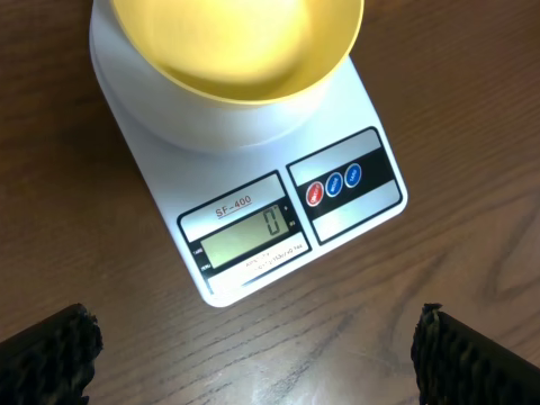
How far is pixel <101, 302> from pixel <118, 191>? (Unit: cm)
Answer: roughly 6.8 centimeters
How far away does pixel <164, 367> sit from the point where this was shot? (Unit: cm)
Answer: roughly 22.2 centimeters
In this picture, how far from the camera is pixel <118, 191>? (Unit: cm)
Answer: roughly 22.5 centimeters
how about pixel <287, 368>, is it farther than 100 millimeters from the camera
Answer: yep
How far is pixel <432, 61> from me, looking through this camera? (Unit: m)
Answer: roughly 0.282 meters
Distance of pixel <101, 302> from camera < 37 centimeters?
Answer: yep
